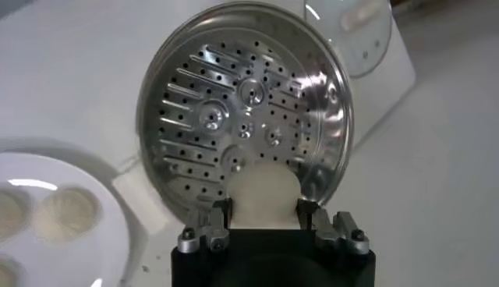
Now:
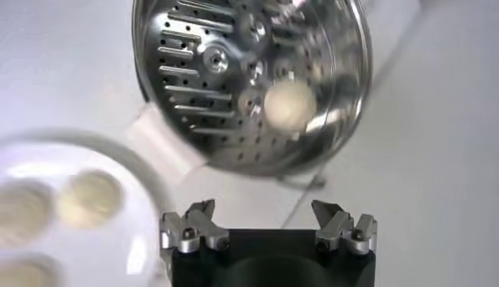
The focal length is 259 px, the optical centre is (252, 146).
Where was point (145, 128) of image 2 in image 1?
[132, 182]
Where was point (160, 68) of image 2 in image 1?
[158, 119]
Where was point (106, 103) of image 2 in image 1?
[102, 124]
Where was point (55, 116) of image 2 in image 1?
[51, 129]
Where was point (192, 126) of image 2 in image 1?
[176, 175]
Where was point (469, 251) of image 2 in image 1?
out of view
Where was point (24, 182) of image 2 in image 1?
[6, 189]
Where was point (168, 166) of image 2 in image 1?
[146, 217]
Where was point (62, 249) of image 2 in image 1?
[29, 257]
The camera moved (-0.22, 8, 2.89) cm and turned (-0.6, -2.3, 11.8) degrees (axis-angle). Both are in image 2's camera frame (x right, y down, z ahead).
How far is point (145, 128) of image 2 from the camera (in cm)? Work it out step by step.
In image 1: (132, 182)
Lens distortion: small
Without the rotation = (132, 182) rotated by (0.6, 2.3, -11.8) degrees = (154, 201)
Parallax in y = 201 - 128 = 73 px
Pixels from centre = 201 - 146 = 55 px
Depth = (focal length * move down - pixels from centre * move ahead) / parallax = (259 * 8 - 55 * 2.89) / 73 = (2072 - 158.95) / 73 = 1913.05 / 73 = 26.2 cm
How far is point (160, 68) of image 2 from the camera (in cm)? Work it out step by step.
In image 1: (158, 119)
Lens distortion: small
Without the rotation = (158, 119) rotated by (0.6, 2.3, -11.8) degrees = (166, 135)
Parallax in y = 135 - 68 = 67 px
Pixels from centre = 135 - 146 = -11 px
Depth = (focal length * move down - pixels from centre * move ahead) / parallax = (259 * 8 - (-11) * 2.89) / 67 = (2072 - (-31.79)) / 67 = 2103.79 / 67 = 31.4 cm
